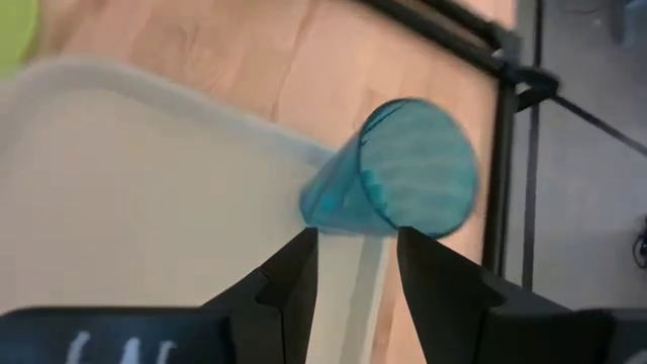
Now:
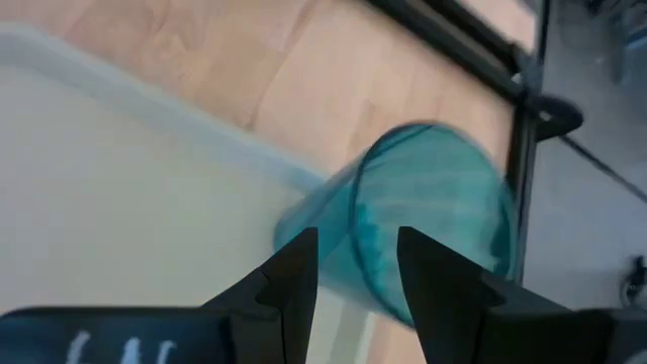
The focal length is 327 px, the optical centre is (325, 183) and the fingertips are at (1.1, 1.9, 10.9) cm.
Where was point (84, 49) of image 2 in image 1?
[141, 68]
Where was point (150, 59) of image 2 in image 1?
[189, 70]
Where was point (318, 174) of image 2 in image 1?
[329, 151]
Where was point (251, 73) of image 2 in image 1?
[268, 73]
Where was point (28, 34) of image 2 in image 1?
[106, 63]
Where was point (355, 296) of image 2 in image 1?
[373, 228]
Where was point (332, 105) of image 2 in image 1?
[336, 94]
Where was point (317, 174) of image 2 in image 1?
[328, 151]
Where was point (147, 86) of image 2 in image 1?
[190, 92]
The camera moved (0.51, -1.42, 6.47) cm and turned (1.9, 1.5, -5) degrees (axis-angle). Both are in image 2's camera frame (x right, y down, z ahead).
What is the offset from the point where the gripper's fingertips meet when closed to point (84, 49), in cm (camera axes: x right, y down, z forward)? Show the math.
In image 1: (141, 68)
Lens distortion: small
Corrected for the turn = (141, 68) rotated by (-1.9, -1.5, 5) degrees = (142, 63)
Disparity in x = 142 - 84 = 58 px
Pixels from centre = 142 - 325 = -183 px
Depth = (focal length × move right - pixels from centre × move ahead) / disparity = (327 × 0.51 - (-183) × 6.47) / 58 = (166.77 - (-1184.01)) / 58 = 1350.78 / 58 = 23.3 cm
Right of the camera ≈ -17.4 cm
Down from the camera ≈ -9.7 cm
Offset = (right, down, depth) - fingertips = (-17.4, -9.7, 23.3) - (1.1, 1.9, 10.9) = (-18.5, -11.6, 12.4) cm
Would closing now pinch that exact spot? no
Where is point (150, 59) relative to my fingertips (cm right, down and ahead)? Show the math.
In image 1: (189, 70)
Lens distortion: small
Corrected for the turn = (189, 70) rotated by (-1.9, -1.5, 5) degrees = (190, 69)
Disparity in x = 190 - 150 = 40 px
Pixels from centre = 190 - 325 = -135 px
Depth = (focal length × move right - pixels from centre × move ahead) / disparity = (327 × 0.51 - (-135) × 6.47) / 40 = (166.77 - (-873.45)) / 40 = 1040.22 / 40 = 26.0 cm
Right of the camera ≈ -14.1 cm
Down from the camera ≈ -10.0 cm
Offset = (right, down, depth) - fingertips = (-14.1, -10.0, 26.0) - (1.1, 1.9, 10.9) = (-15.2, -11.9, 15.1) cm
Would closing now pinch that exact spot? no
